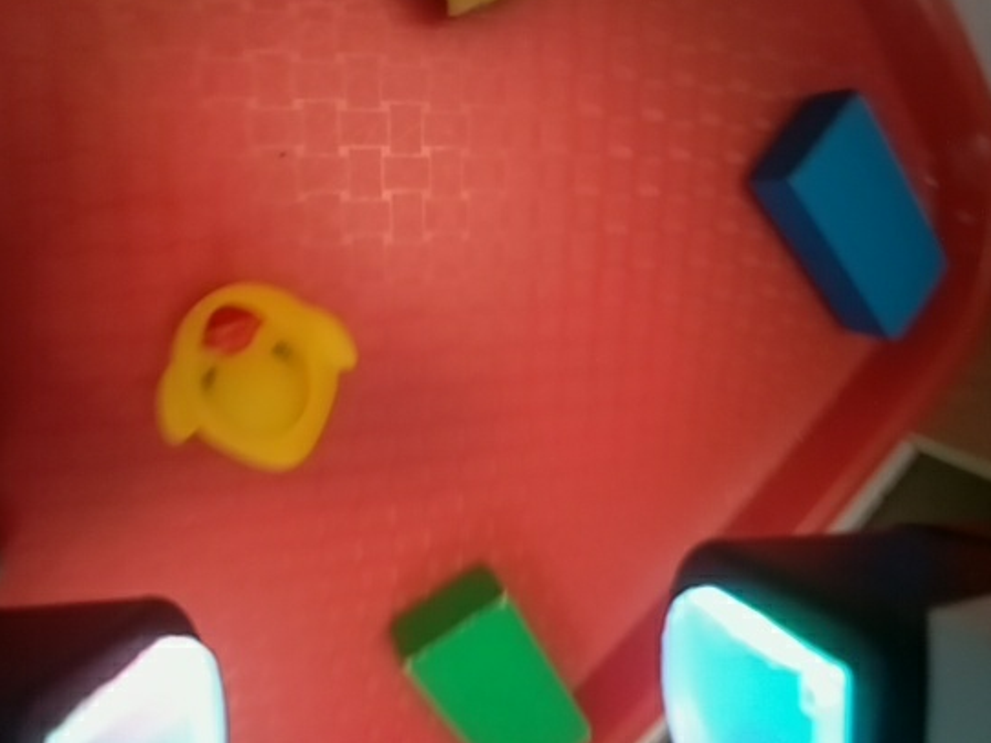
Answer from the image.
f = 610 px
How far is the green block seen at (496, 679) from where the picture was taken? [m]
0.147
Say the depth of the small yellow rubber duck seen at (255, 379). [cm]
10.2
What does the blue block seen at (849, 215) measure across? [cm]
3.4
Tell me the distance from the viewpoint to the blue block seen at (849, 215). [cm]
13.9
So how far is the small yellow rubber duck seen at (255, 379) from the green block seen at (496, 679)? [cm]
9.7
